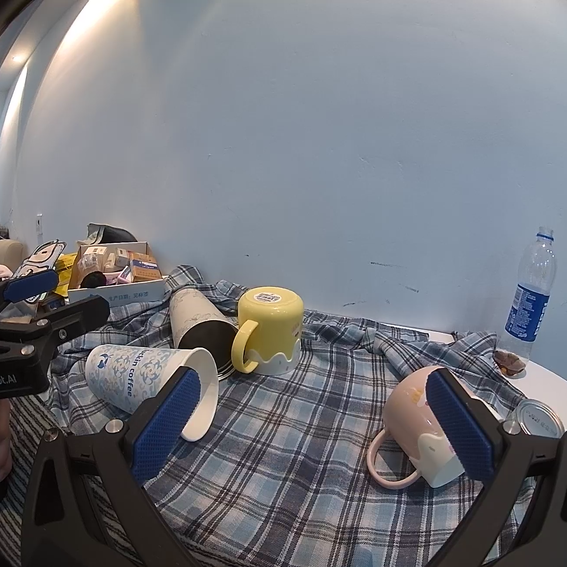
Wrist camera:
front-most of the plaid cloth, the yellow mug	The plaid cloth.
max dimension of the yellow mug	11.1 centimetres.
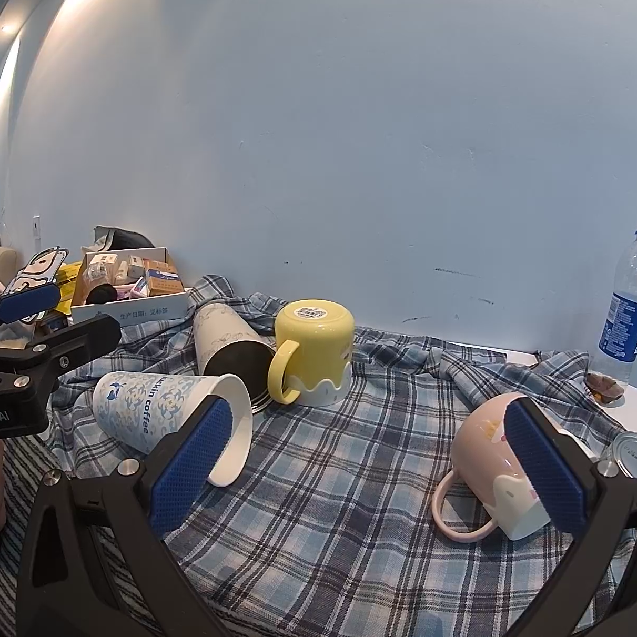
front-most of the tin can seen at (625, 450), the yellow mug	The tin can.
